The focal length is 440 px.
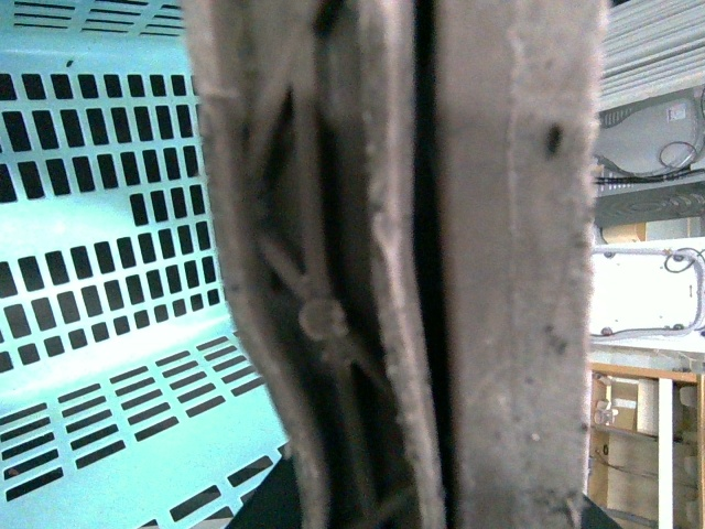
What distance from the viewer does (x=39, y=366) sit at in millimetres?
144

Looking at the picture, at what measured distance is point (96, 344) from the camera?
15.3cm

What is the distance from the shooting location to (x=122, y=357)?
159 mm

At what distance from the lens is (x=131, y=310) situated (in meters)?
0.159

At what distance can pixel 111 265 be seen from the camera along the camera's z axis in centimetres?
15.1

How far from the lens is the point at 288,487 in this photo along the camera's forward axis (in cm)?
6.1

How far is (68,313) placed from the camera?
0.480ft

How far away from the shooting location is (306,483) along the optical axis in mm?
59

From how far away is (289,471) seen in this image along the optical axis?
64 mm
